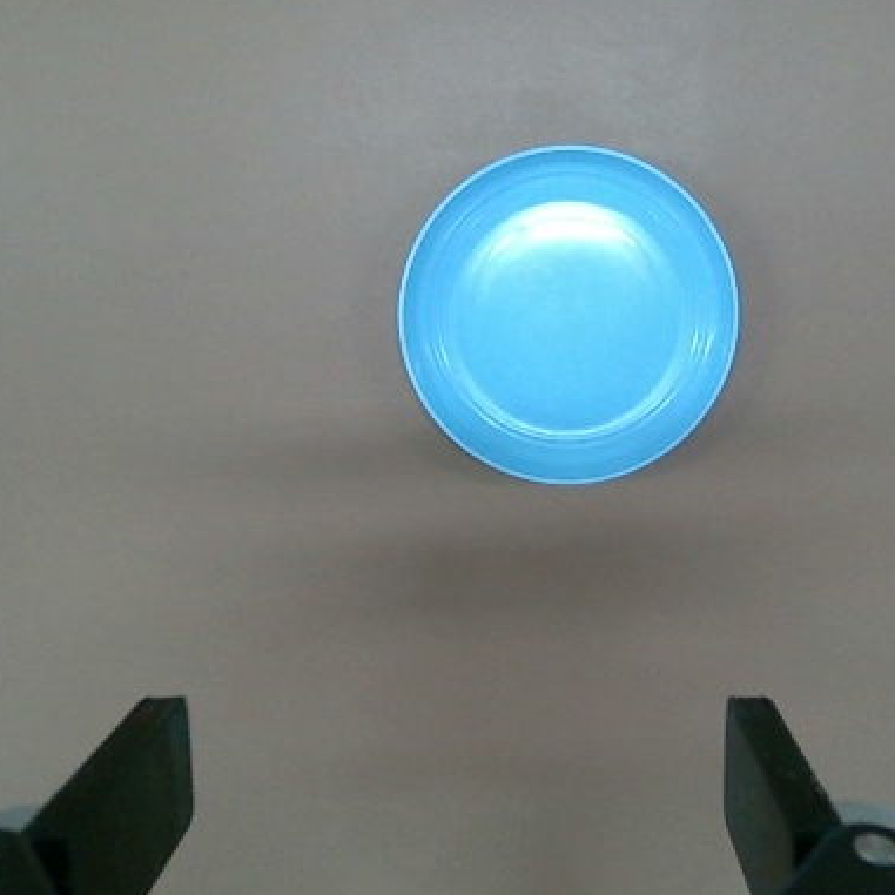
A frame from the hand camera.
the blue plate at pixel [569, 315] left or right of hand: right
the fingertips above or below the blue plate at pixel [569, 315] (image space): below
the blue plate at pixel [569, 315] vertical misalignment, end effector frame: 6 centimeters up
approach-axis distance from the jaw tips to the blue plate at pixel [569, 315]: 39 centimeters
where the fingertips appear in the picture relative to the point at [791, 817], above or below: above
